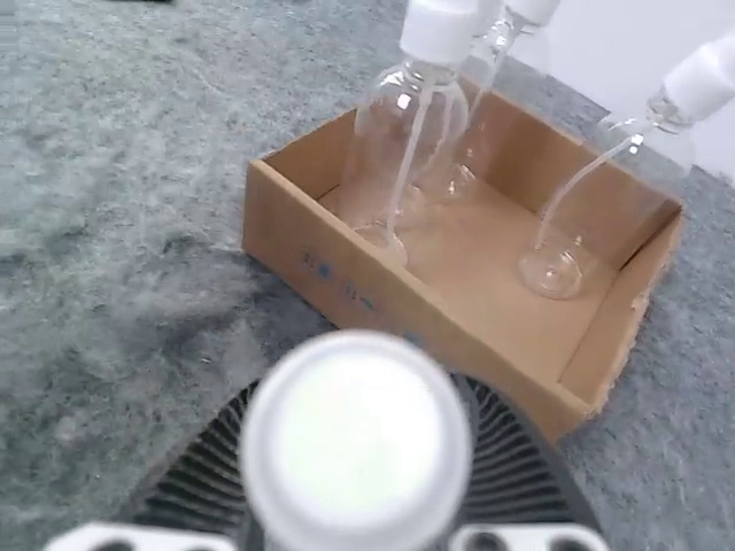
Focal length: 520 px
Please estimate how far point (245, 74) lies from point (277, 385). (in inches) Answer: 11.2
Please estimate how far point (408, 420) lies from point (204, 23). (in inches) Answer: 13.9
Please estimate how far point (64, 248) lies from point (113, 64). (in inches) Answer: 5.6
Depth check: which is nearer the camera, point (64, 248) or point (113, 64)? Answer: point (64, 248)
the depth at point (204, 23), in inches? Answer: 14.0
Would you say point (277, 385) sits under 8 in away from the camera? Yes or no? Answer: Yes
